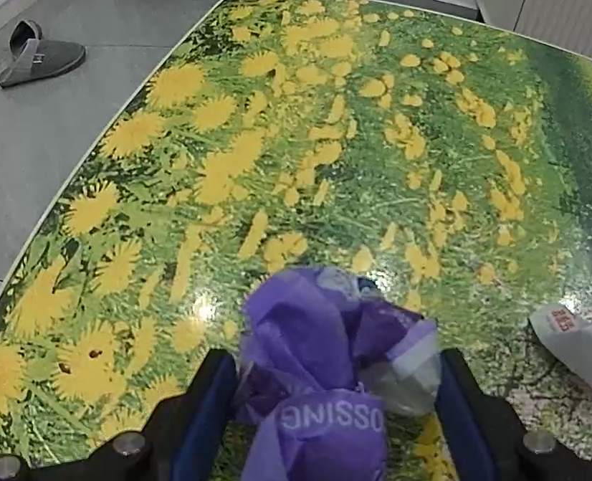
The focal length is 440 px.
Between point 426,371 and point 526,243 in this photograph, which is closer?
point 426,371

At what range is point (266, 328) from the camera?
97mm

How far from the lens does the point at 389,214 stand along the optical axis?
172 millimetres

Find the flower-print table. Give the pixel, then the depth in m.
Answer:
[313,132], 0.201 m

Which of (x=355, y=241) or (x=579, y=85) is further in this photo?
(x=579, y=85)

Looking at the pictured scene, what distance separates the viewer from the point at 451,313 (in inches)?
5.75

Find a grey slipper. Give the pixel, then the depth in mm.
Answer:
[41,54], 1024 mm

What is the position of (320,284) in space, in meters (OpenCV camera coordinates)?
(0.006, 0.010, 0.102)

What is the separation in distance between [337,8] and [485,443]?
29.9 centimetres

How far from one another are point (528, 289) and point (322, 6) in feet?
0.799

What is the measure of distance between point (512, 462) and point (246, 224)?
12.6 cm

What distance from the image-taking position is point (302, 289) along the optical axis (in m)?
0.099

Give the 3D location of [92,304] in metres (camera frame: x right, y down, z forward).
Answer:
(-0.074, 0.023, 0.146)

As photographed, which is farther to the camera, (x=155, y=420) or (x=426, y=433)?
(x=426, y=433)

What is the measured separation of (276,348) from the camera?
0.095 metres

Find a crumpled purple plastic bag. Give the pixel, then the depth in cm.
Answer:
[320, 419], 8.4 cm

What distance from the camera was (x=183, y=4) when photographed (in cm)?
132.7

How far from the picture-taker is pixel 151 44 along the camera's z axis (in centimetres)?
115.3

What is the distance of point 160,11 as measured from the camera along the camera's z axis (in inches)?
51.07
